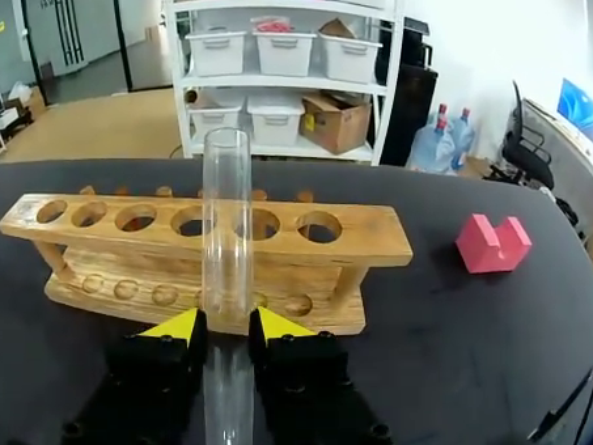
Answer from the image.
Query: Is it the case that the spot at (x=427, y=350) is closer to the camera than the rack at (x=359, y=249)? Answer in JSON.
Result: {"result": false}
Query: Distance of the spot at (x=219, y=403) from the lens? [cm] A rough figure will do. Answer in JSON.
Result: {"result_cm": 8}
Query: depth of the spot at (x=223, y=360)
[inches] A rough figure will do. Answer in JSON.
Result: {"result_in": 4}
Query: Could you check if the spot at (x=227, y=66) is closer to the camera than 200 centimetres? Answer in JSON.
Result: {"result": true}
